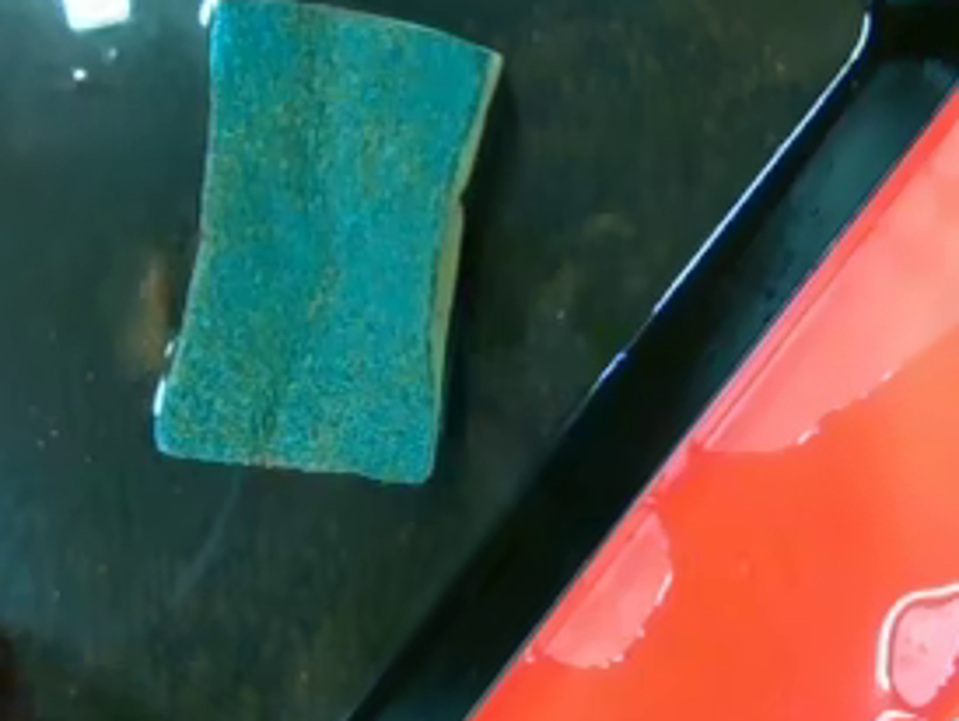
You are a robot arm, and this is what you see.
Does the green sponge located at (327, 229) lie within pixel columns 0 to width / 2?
yes

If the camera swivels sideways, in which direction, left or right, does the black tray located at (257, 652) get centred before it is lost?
left

